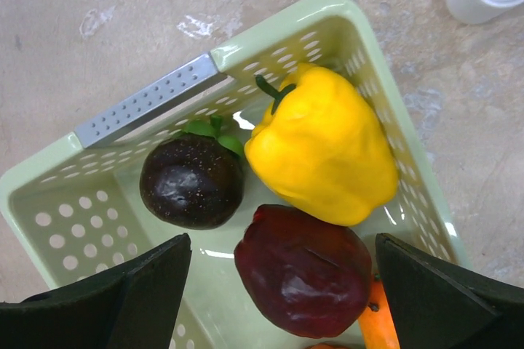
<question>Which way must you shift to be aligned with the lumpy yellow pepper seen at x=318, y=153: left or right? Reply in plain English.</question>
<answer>For alignment with the lumpy yellow pepper seen at x=318, y=153, the direction of travel is right.</answer>
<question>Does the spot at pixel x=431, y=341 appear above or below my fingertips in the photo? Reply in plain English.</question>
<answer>The spot at pixel x=431, y=341 appears below the fingertips in the photo.</answer>
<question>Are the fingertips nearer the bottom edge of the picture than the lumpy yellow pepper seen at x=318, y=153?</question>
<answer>Yes.</answer>
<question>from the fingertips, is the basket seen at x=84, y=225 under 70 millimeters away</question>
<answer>no</answer>
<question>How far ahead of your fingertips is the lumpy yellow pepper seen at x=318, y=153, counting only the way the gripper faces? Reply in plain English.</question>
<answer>Counting only the direction the gripper points, the lumpy yellow pepper seen at x=318, y=153 is ahead of the jaw tips by 33 millimeters.</answer>
